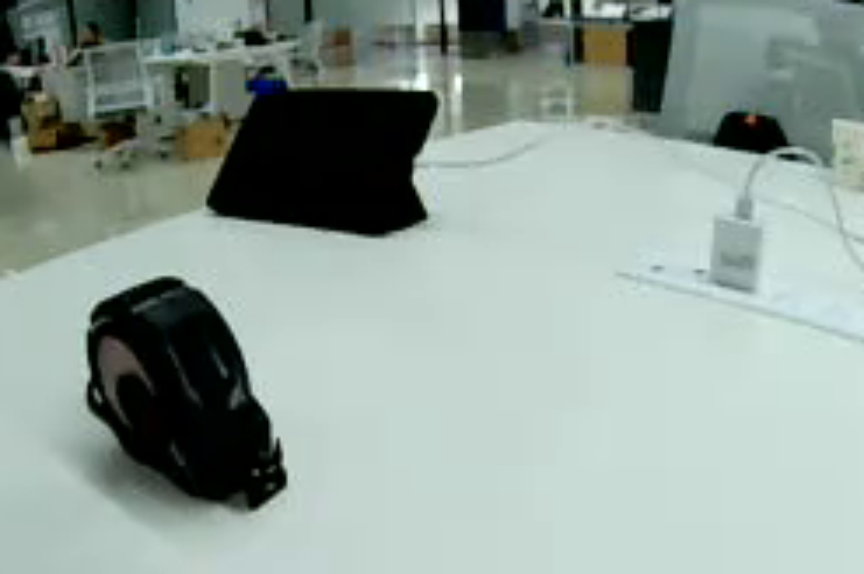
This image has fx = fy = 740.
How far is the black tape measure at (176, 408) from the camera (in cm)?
32.2
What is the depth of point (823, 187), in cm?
75.9
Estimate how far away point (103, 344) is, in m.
0.33
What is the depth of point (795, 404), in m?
0.35
